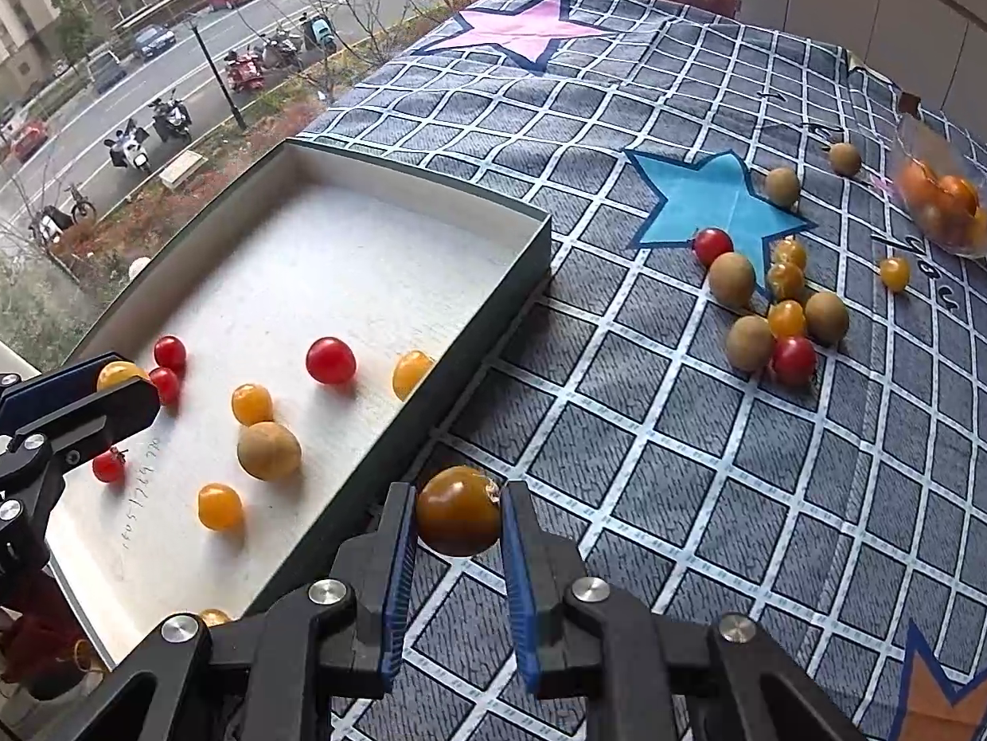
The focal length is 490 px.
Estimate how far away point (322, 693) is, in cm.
6.4
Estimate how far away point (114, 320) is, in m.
0.257
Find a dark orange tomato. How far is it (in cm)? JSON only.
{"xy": [458, 508], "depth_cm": 11.3}
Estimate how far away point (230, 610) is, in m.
0.185
